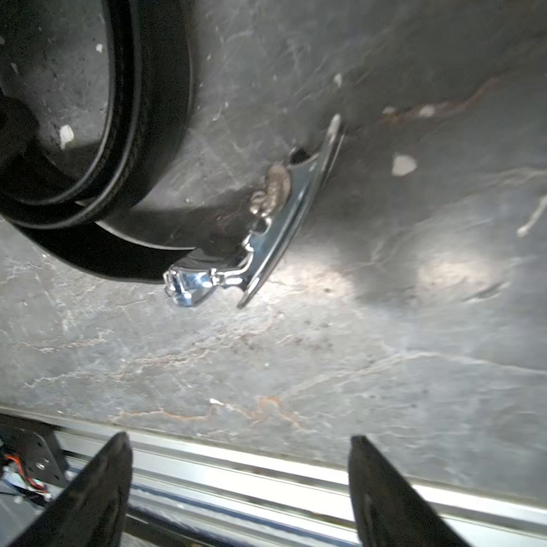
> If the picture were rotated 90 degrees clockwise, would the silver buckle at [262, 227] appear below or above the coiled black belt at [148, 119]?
below
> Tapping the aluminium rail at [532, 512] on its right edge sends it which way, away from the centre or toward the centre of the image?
toward the centre
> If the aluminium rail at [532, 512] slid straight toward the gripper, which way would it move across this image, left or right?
left
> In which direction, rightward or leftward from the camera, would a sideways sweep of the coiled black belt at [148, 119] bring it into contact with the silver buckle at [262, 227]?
rightward
